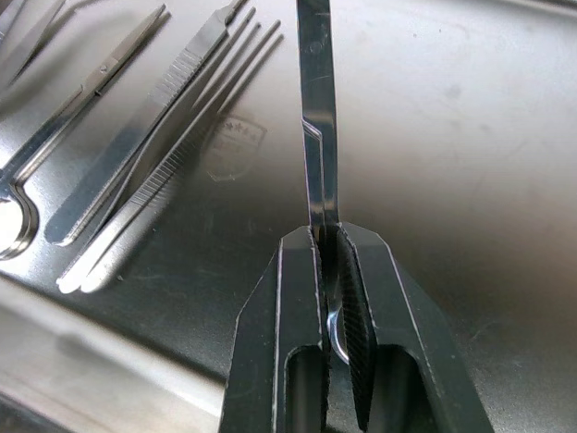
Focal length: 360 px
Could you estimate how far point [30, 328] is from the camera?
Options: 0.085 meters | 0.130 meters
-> 0.130 meters
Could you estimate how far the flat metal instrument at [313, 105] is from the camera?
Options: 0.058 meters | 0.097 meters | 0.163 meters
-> 0.097 meters
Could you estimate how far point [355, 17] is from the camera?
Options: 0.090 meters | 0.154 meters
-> 0.154 meters
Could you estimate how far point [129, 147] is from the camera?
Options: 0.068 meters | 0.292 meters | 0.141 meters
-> 0.141 meters
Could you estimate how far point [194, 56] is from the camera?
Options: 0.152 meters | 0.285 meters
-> 0.152 meters
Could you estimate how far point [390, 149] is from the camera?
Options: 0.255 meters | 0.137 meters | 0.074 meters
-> 0.137 meters
